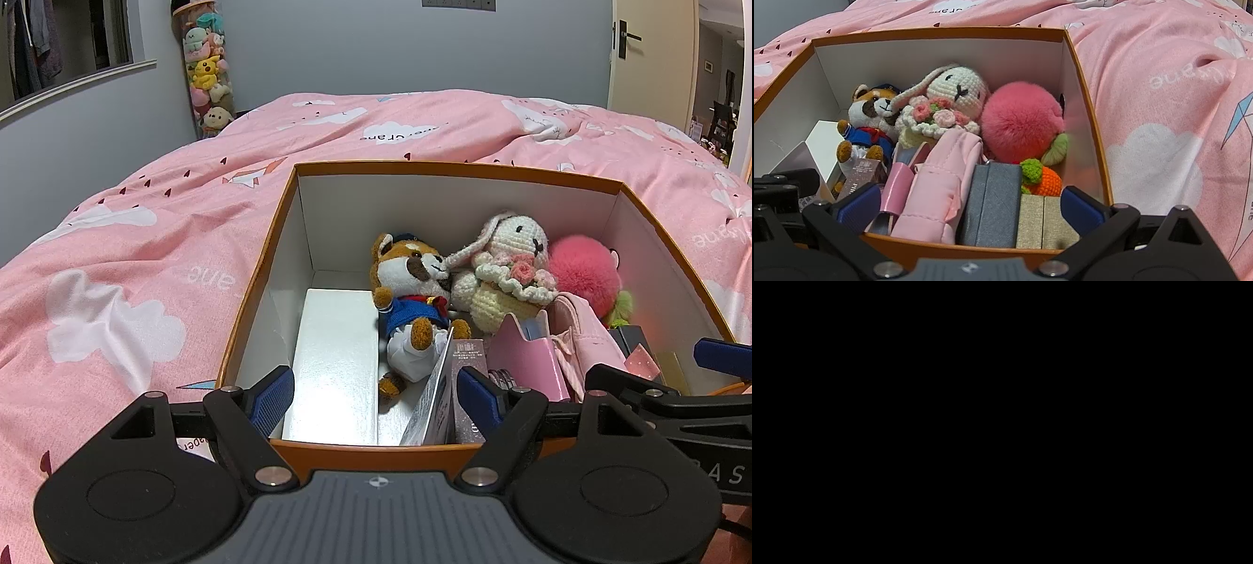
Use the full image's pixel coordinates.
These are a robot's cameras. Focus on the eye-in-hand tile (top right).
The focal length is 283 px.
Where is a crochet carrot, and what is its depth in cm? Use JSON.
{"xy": [1042, 180], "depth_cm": 23.0}
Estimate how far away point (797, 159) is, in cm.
17.1
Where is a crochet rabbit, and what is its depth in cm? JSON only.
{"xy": [956, 93], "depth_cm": 26.7}
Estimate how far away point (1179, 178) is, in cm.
16.9
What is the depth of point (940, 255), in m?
0.12
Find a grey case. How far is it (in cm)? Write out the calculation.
Pixel: (995, 202)
Edge pixels: (967, 201), (1019, 208)
Size in the image = sqrt((1019 - 967)**2 + (208 - 201)**2) = 52 px
Real size ~ 3.3 cm
Depth = focal length * real size / size in the image = 283 * 3.3 / 52 = 18.0 cm
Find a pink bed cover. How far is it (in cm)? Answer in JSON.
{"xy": [1164, 93], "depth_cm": 20.1}
